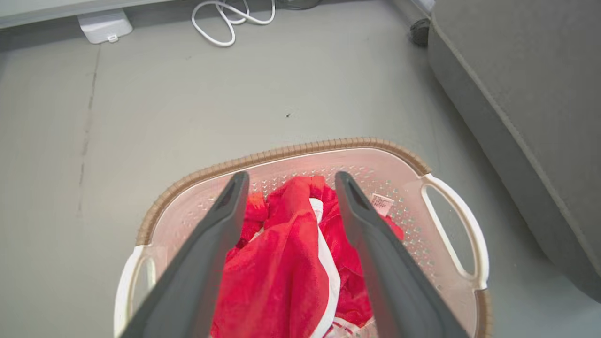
[request] Give the depth of the spot at pixel (127, 169) relative to the camera.
a) 546 mm b) 364 mm
[reply] b) 364 mm
[request] Quick one: depth of the spot at pixel (323, 163)?
a) 168 mm b) 269 mm
[reply] b) 269 mm
[request] Can you tell how far the spot at pixel (191, 157) is from the camera?
a) 91 mm b) 785 mm c) 383 mm d) 187 mm
[reply] c) 383 mm
